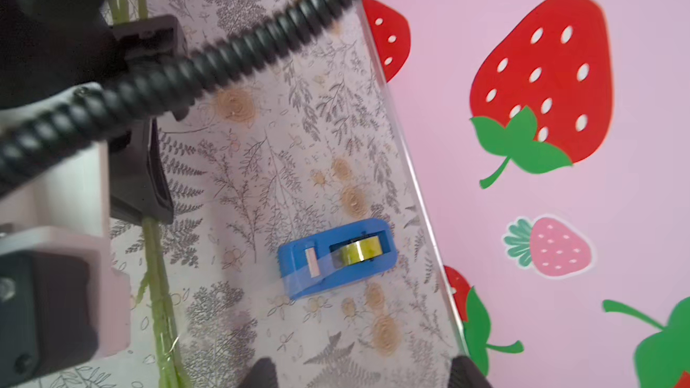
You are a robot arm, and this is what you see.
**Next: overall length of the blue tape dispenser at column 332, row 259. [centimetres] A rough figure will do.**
12 centimetres.

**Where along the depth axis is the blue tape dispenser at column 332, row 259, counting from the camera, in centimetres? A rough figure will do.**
I'd say 35 centimetres.

